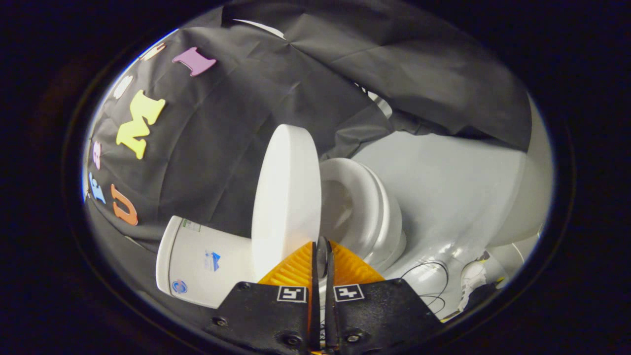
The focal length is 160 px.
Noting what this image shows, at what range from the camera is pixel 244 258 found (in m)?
0.43

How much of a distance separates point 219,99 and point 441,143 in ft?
3.84

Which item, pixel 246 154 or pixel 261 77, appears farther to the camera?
pixel 246 154

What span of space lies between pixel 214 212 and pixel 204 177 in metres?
0.29

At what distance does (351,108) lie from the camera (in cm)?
88.9

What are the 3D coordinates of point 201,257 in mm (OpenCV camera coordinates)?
(-348, 261, 308)

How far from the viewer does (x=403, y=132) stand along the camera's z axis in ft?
2.80

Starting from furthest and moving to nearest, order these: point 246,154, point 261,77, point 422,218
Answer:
point 246,154, point 261,77, point 422,218

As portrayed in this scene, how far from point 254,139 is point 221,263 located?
0.73 meters

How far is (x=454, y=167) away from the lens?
49.4cm

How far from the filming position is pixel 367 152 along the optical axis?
1004 mm

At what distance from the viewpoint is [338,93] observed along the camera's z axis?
0.80 m

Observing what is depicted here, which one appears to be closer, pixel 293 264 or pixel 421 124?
pixel 293 264

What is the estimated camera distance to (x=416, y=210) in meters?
0.55

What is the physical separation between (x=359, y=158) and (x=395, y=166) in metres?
0.31

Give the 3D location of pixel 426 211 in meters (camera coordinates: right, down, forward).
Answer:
(0.422, 0.143, 0.513)

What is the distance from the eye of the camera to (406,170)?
2.294 ft

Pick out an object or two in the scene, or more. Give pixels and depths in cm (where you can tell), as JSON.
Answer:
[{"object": "pale floor", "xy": [453, 187], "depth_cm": 46.3}, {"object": "tank", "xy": [202, 264], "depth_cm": 28.6}, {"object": "toilet lid", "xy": [286, 197]}, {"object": "seat", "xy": [357, 207]}]
